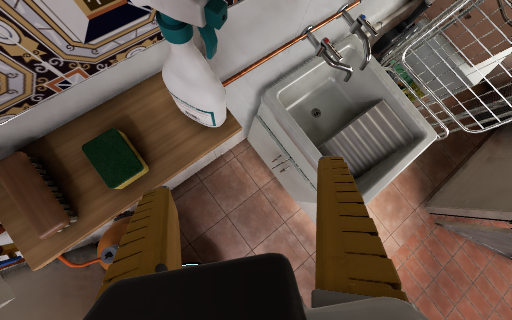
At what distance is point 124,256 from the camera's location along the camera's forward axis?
8.6 centimetres

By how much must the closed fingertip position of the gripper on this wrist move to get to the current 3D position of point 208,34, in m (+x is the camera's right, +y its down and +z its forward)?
(-0.037, -0.142, 0.022)

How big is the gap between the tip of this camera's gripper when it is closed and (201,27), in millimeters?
144

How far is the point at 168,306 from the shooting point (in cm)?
2.7

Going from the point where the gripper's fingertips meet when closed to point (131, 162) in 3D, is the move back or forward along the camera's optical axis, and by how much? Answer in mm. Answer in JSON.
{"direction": "forward", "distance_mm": 184}

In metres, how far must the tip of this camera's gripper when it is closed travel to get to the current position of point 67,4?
0.31

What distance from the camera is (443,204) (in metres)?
1.68

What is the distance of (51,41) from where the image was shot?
10.16 inches

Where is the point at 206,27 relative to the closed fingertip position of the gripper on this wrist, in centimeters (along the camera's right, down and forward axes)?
(-3.7, -14.4, 1.5)

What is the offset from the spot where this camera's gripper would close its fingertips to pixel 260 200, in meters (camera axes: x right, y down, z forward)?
(0.045, 0.312, 1.464)

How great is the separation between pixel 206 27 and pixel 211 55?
0.03 metres

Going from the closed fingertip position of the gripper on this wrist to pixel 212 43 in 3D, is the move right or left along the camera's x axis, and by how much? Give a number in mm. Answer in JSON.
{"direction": "left", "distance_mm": 36}

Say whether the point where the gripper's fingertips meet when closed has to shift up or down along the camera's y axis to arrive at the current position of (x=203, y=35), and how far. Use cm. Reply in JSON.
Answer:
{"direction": "up", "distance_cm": 14.1}

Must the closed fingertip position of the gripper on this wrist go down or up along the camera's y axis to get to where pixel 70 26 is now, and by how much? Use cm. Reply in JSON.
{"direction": "up", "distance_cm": 19.5}

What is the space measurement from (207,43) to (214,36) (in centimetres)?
1.0

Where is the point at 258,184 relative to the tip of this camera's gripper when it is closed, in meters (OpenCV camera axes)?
(0.029, 0.182, 1.484)

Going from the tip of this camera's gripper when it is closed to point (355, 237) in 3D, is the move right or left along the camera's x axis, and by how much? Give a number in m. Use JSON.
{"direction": "right", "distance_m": 0.045}

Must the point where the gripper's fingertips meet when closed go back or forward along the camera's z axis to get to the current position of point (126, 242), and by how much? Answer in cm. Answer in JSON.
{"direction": "back", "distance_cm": 7.2}

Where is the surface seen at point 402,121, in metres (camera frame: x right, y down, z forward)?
(0.742, -0.195, 1.005)
